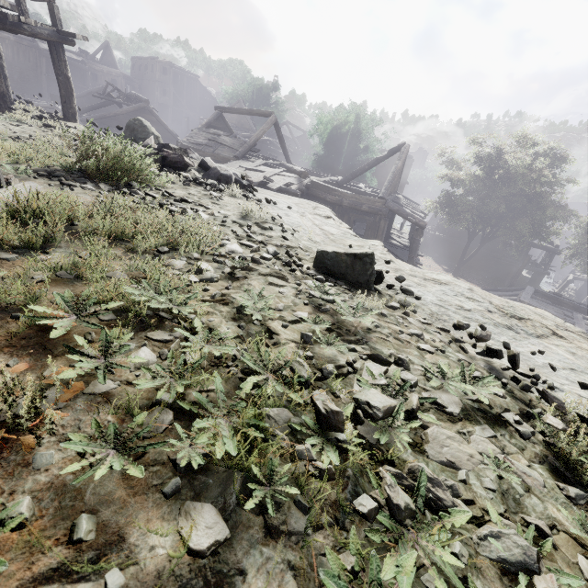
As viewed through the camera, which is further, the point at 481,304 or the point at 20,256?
the point at 481,304

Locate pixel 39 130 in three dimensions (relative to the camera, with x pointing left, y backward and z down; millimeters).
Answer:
(5903, -6832, -3811)

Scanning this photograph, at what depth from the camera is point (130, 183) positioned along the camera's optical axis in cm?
411

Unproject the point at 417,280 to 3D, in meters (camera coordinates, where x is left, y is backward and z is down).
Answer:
(-1.64, -3.91, -0.18)

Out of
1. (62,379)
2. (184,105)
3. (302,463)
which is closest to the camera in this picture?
(302,463)

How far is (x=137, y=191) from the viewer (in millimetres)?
3885

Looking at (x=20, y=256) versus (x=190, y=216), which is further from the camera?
(x=190, y=216)

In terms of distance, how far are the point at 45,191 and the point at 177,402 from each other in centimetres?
338

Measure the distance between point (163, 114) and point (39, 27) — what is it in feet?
160

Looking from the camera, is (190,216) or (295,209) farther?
(295,209)

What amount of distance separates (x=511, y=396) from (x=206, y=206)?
3.97 meters

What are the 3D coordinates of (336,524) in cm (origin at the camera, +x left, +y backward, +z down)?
(-14, -96, 75)

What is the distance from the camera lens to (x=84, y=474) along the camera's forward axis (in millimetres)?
866

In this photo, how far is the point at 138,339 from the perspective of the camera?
4.93 feet

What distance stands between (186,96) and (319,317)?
62149 millimetres

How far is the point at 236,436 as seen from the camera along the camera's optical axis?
1.15m

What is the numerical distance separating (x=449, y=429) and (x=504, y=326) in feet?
7.75

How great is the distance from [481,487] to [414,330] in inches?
54.4

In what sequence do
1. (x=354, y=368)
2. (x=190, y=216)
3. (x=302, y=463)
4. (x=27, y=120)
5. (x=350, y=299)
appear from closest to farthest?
(x=302, y=463) < (x=354, y=368) < (x=350, y=299) < (x=190, y=216) < (x=27, y=120)

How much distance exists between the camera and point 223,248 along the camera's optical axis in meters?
2.89

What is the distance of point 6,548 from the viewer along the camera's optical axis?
2.43 feet

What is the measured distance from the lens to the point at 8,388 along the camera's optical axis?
103cm

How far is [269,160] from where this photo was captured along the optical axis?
23875mm
